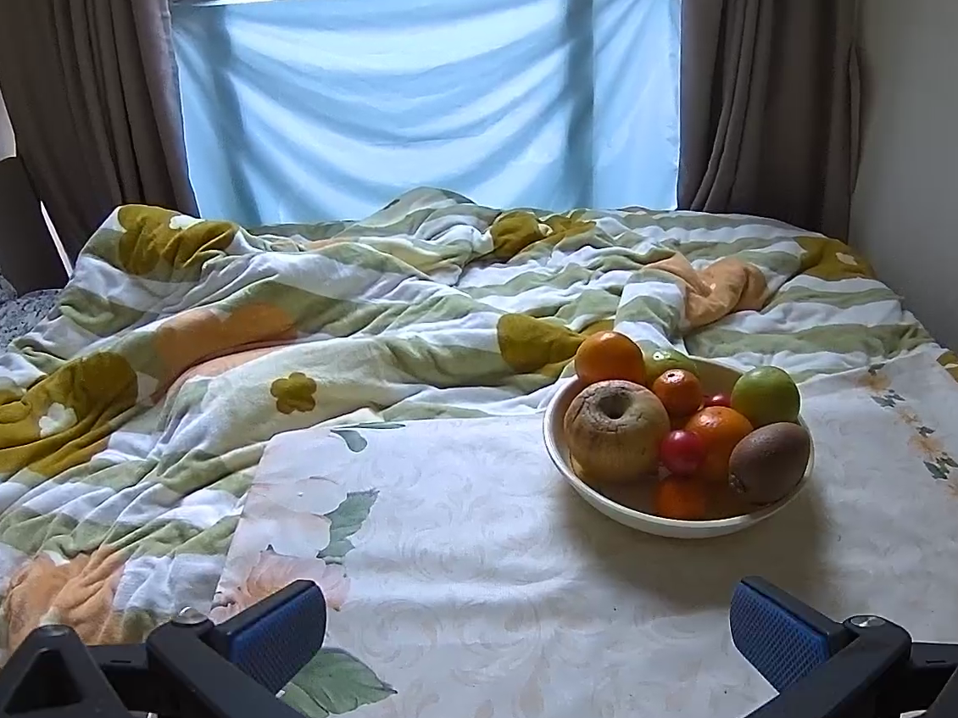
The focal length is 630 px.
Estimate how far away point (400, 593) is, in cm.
37.7
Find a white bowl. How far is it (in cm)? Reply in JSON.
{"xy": [685, 523], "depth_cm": 36.9}
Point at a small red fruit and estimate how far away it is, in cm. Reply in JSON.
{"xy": [682, 451], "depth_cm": 39.2}
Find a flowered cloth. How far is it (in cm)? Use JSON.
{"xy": [494, 570], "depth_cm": 39.0}
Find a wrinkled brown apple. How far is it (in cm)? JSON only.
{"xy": [615, 430], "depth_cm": 40.2}
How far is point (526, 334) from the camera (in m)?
0.875
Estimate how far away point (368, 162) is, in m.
1.468
